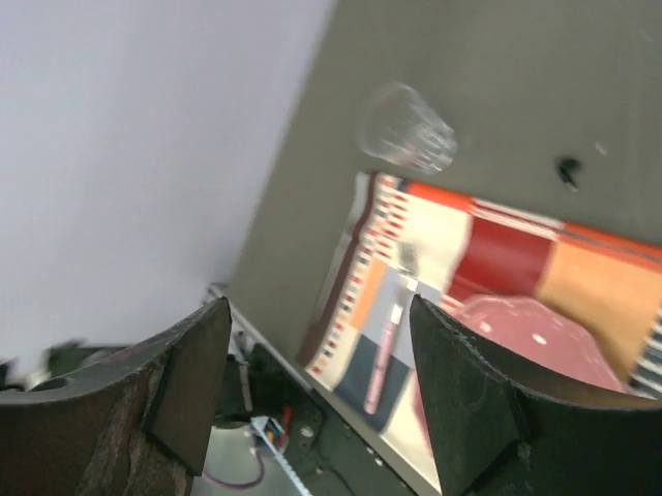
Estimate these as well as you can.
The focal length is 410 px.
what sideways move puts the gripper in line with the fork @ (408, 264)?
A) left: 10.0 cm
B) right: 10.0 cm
B) right: 10.0 cm
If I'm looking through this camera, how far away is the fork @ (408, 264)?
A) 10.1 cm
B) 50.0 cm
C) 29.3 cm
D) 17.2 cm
B) 50.0 cm
